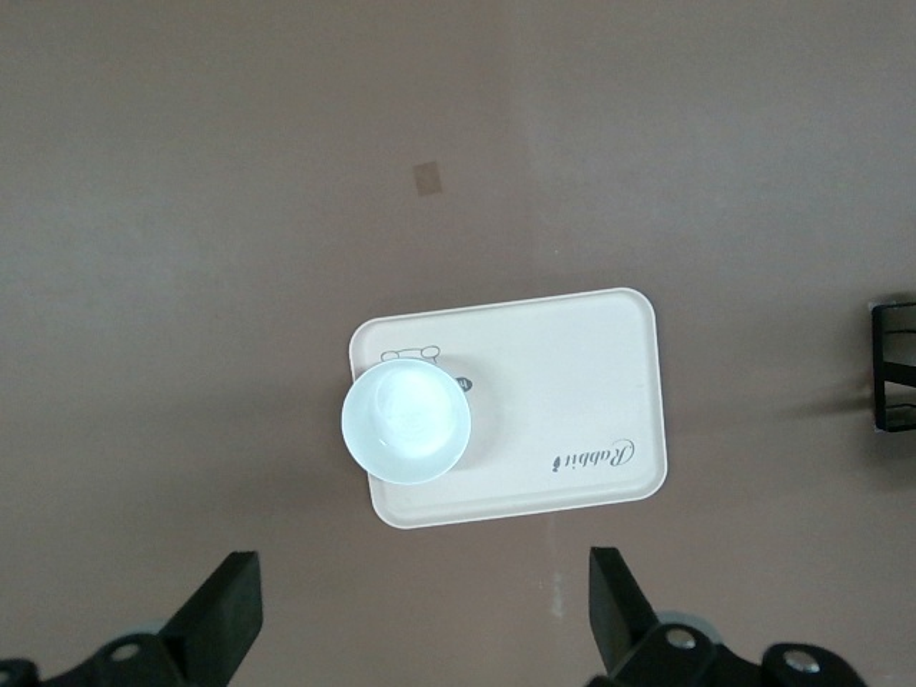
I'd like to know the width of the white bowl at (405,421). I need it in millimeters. Roughly 118 millimeters
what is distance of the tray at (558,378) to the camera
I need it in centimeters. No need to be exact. Roughly 56 centimeters
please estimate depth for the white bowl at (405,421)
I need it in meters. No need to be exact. Roughly 0.55 meters
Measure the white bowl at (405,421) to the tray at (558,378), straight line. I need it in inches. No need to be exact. Roughly 6 inches
